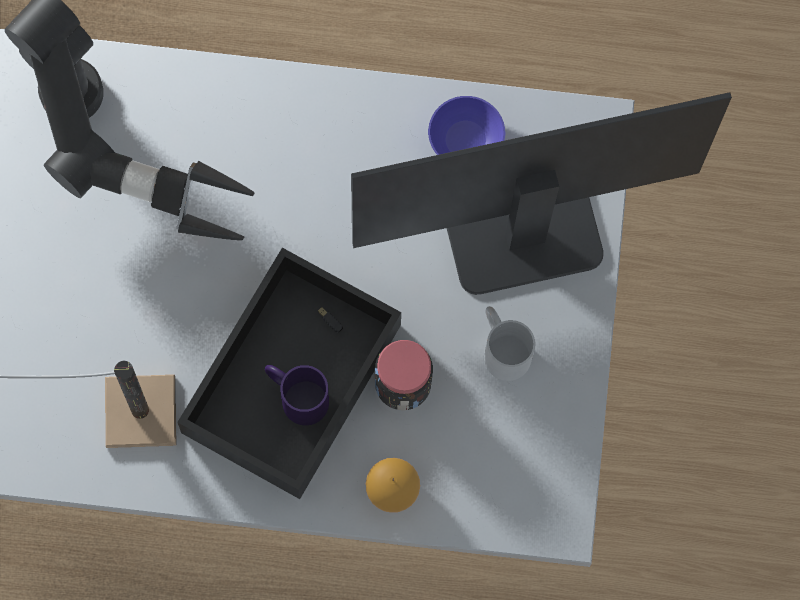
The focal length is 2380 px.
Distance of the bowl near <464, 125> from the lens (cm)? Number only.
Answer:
361
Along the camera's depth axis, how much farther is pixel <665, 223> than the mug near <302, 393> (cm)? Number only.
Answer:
102
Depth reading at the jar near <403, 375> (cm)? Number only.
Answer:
339
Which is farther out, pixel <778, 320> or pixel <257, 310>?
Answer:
pixel <778, 320>
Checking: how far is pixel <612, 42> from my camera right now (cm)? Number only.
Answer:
460
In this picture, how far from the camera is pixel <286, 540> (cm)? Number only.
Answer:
433
